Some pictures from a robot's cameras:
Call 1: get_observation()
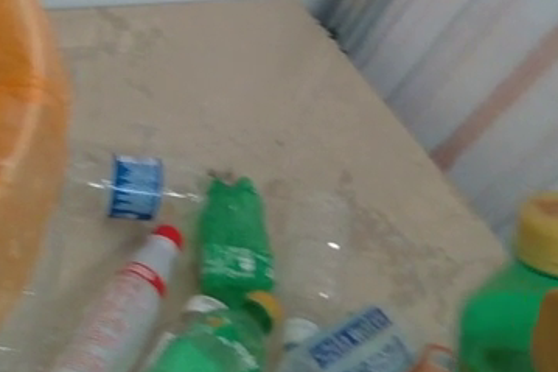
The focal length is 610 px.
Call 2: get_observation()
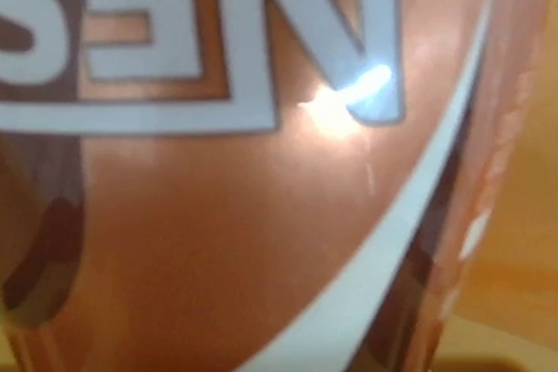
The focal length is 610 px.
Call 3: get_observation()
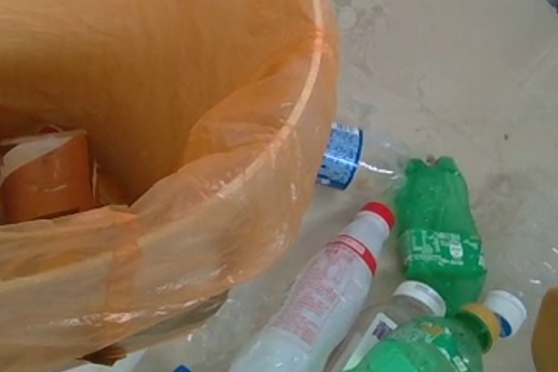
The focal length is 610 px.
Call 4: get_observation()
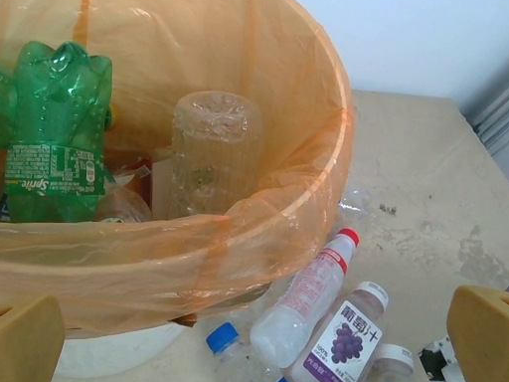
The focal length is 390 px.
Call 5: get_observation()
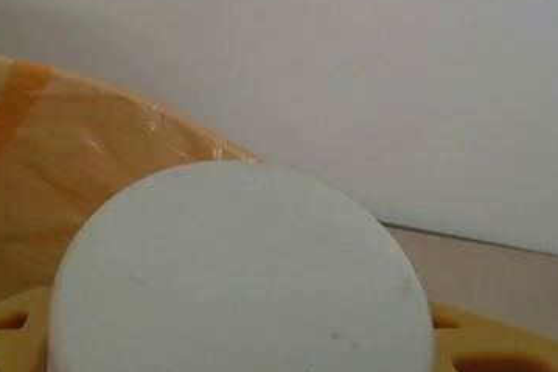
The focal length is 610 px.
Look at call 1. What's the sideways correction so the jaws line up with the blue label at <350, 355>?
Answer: 90mm to the right
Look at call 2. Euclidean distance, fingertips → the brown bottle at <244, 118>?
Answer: 55mm
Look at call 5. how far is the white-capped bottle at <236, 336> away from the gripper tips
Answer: 34mm
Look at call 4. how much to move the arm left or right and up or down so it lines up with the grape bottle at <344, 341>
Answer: 99mm to the right, 273mm down
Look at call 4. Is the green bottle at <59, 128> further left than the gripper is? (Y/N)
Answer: Y
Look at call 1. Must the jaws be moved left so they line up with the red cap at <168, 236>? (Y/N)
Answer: Y
